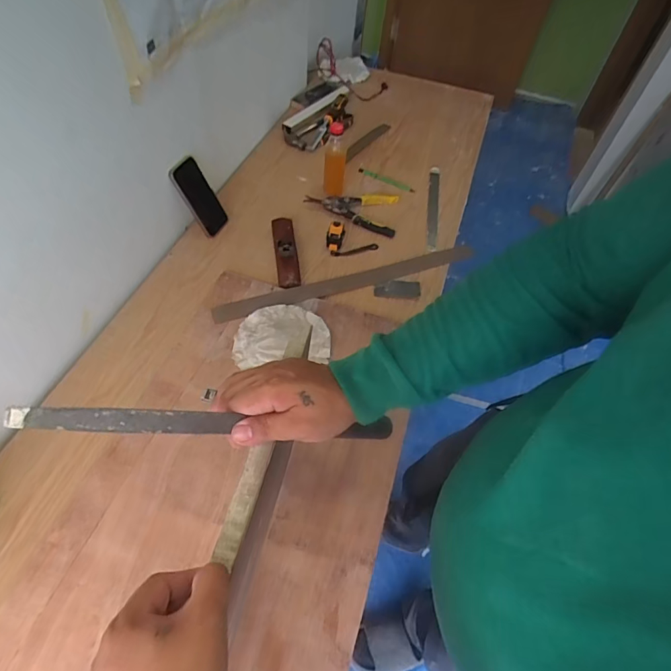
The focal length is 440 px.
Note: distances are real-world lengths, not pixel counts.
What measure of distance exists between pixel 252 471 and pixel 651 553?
289 mm

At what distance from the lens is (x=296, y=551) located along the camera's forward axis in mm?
644

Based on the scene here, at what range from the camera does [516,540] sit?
0.27m

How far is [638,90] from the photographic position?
159.6cm

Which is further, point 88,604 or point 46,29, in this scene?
point 46,29

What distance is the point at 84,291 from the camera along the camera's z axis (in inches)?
32.09

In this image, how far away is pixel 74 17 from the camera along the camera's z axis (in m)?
0.86

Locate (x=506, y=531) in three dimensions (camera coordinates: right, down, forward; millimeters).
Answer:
(107, 123, 277)

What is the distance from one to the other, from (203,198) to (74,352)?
1.406ft

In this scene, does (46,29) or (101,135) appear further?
(46,29)

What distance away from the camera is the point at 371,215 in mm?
1138

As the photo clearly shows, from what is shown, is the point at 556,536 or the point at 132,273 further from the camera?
the point at 132,273

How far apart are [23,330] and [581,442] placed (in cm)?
84.4

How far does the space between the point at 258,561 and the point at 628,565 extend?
54.1 centimetres

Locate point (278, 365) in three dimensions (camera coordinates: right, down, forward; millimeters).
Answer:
(-52, 27, 401)

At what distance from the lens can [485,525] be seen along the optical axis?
0.29 m

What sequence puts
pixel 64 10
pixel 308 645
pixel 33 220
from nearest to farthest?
pixel 308 645 → pixel 33 220 → pixel 64 10

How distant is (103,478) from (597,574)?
68.0 centimetres

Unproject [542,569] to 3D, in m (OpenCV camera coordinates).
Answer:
(0.116, 0.131, 0.248)

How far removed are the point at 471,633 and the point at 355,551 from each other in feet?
1.25

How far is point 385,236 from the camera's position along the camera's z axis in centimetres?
106.5

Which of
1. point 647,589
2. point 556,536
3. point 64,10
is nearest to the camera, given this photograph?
point 647,589

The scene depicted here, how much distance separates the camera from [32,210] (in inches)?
28.77
